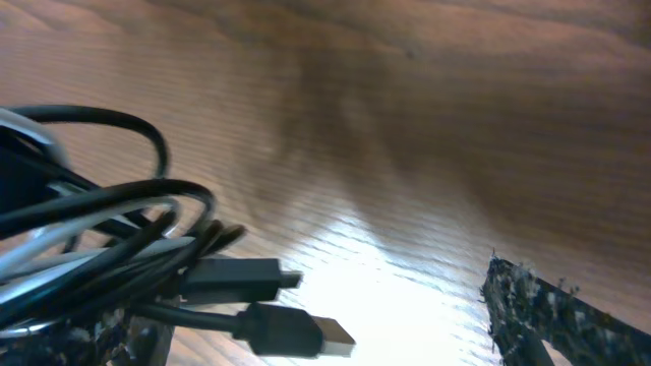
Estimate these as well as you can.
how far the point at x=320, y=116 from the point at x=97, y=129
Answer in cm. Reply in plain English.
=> In the real scene, the point at x=320, y=116 and the point at x=97, y=129 are separated by 16.9 cm, point to point.
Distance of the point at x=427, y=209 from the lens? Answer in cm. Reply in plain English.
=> The depth of the point at x=427, y=209 is 13.4 cm.
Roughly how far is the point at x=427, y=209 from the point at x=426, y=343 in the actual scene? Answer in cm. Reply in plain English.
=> The point at x=426, y=343 lies at a distance from the point at x=427, y=209 of about 5.5 cm.
